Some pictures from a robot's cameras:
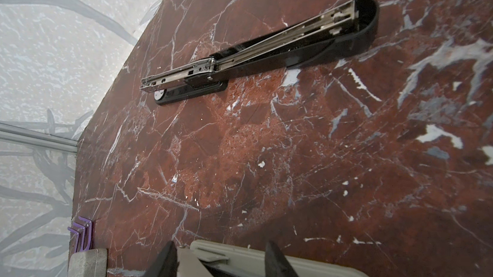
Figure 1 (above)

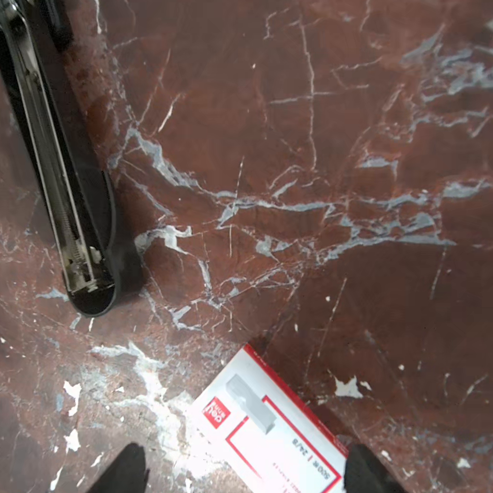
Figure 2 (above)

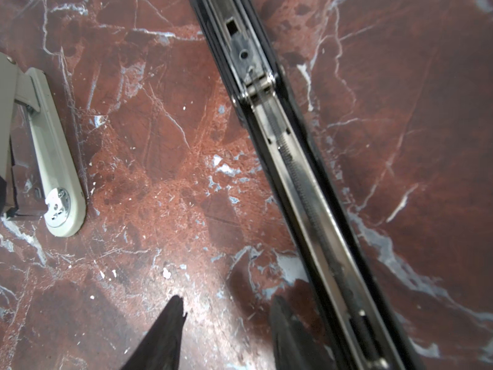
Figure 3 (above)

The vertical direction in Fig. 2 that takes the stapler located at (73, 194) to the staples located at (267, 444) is down.
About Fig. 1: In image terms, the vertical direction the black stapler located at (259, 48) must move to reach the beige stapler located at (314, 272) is down.
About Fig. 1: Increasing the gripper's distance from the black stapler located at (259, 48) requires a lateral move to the left.
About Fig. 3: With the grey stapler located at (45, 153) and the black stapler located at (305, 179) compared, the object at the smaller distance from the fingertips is the black stapler.
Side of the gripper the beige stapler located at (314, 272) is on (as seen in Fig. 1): right
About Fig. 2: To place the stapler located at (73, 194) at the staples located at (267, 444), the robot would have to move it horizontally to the right in the image.
